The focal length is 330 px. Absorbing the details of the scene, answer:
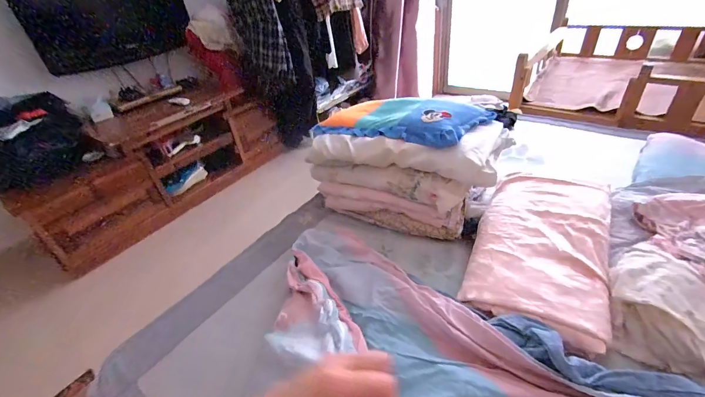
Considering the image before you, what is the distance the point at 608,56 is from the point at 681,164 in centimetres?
153.6

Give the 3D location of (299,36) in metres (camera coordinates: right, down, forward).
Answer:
(-0.313, -0.956, 1.949)

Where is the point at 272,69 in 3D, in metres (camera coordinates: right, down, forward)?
(-0.474, -0.768, 1.973)

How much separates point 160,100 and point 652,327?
7.589 feet

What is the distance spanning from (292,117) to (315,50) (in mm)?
443

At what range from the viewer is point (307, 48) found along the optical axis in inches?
79.03

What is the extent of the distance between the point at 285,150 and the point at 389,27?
1.216 m

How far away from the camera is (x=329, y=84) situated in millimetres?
2328

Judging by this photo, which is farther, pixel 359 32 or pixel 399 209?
pixel 359 32

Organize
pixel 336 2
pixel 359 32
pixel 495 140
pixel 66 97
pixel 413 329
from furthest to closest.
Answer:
pixel 359 32, pixel 336 2, pixel 66 97, pixel 495 140, pixel 413 329

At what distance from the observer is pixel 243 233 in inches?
91.87

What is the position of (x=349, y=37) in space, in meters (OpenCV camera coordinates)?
(-0.018, -1.078, 2.214)

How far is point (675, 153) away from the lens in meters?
1.027

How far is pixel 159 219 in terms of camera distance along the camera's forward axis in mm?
1878

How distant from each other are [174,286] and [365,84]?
204.9cm

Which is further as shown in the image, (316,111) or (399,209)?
(316,111)

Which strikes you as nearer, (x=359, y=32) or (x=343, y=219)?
(x=343, y=219)

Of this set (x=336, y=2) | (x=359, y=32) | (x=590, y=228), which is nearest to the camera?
(x=590, y=228)

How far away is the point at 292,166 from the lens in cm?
238.6

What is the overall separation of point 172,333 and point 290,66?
1.654m

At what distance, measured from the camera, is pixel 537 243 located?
0.788 meters

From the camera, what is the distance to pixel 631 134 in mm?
1471

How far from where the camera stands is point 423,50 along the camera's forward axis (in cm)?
268.0
